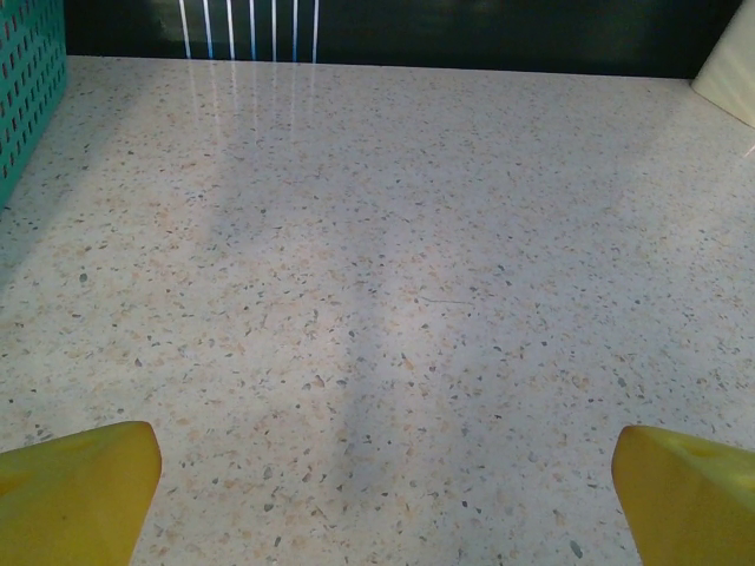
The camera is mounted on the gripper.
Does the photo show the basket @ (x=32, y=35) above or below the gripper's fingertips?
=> above
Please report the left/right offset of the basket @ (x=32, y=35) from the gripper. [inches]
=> left by 7.6 inches
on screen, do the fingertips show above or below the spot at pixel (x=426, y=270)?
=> below
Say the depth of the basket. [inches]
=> around 9.7 inches
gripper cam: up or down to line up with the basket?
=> up
